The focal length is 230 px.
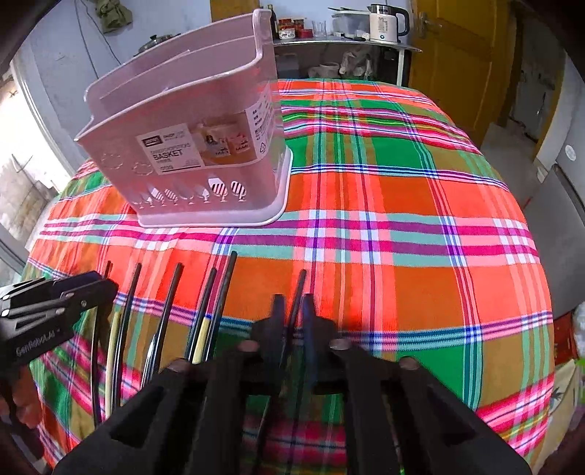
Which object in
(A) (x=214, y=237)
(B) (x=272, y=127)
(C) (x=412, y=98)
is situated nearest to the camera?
(B) (x=272, y=127)

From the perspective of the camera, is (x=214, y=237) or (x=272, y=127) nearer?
(x=272, y=127)

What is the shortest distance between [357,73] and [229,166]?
1501 mm

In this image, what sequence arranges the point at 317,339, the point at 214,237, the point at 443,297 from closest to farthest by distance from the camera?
the point at 317,339 < the point at 443,297 < the point at 214,237

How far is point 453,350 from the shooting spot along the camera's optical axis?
0.306 feet

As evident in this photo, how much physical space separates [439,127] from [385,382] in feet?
0.90

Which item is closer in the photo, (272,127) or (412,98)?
(272,127)

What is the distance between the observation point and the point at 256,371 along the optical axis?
6.8 centimetres

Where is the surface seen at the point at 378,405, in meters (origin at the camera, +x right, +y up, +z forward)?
(0.025, -0.046, 0.049)

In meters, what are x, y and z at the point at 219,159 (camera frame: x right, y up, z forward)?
(-0.041, 0.049, 0.119)

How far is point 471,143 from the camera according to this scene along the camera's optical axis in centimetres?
18.7

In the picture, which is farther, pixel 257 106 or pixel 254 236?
pixel 254 236

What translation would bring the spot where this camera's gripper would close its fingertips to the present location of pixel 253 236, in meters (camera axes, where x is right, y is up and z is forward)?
(-0.028, 0.043, 0.028)

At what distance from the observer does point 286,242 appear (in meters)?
0.15

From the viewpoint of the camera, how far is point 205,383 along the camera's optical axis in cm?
6.3

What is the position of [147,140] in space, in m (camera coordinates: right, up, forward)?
(-0.084, 0.062, 0.102)

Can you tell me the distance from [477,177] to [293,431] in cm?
25.2

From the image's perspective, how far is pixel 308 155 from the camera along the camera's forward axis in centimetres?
19.6

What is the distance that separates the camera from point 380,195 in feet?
0.53

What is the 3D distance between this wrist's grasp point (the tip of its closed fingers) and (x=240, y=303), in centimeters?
3.2

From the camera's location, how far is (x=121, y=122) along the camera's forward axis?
0.286ft

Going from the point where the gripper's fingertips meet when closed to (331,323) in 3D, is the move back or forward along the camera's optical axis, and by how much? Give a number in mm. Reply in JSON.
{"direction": "back", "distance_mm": 34}

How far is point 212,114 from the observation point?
91 mm

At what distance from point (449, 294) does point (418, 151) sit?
0.467 ft

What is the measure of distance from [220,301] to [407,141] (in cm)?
22.2

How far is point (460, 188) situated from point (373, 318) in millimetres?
142

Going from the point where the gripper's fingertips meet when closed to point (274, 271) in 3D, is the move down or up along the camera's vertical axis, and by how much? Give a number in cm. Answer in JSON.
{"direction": "up", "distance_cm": 2.0}
